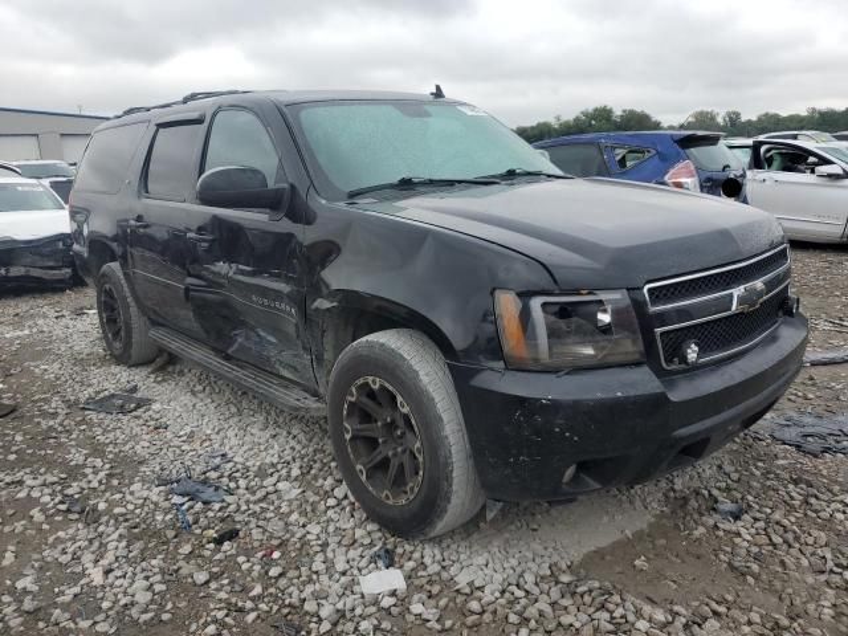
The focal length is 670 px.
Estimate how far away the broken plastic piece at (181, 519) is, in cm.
302.0
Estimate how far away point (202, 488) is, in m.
3.250
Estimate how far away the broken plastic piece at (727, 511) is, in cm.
286.9
